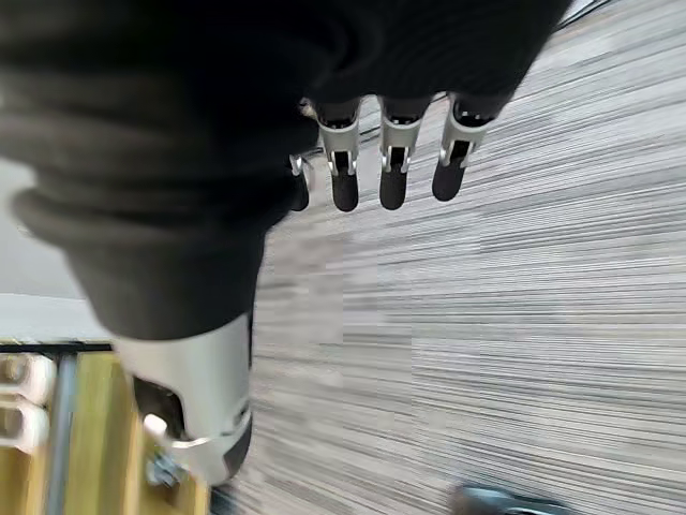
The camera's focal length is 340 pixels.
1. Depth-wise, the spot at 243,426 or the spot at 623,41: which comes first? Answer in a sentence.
The closer one is the spot at 243,426.
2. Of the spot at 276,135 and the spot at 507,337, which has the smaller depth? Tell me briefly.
Should be the spot at 276,135.
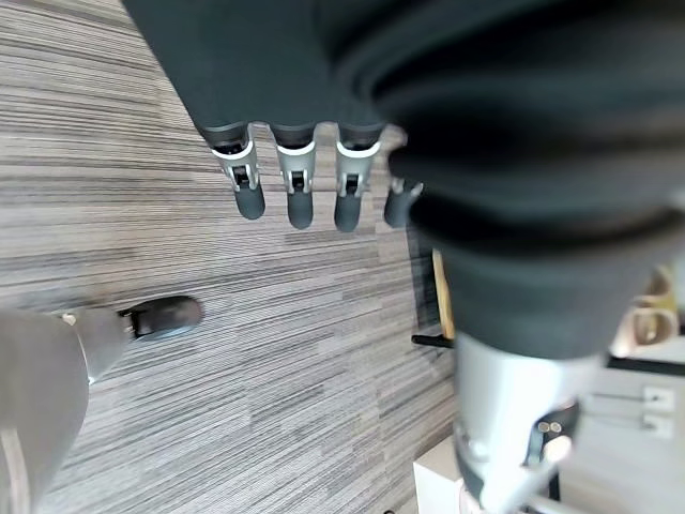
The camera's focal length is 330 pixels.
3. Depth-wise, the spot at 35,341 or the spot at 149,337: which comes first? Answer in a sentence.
The closer one is the spot at 35,341.
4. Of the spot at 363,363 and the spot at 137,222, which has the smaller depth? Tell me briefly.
Should be the spot at 137,222.
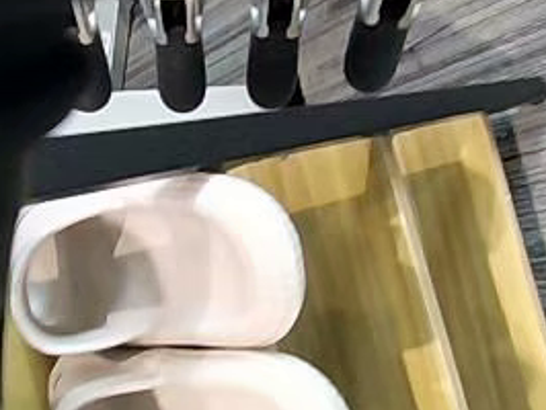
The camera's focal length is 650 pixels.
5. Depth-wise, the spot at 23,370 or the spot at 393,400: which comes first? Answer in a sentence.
The closer one is the spot at 23,370.
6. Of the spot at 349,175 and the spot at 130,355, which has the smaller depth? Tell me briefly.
Should be the spot at 130,355.
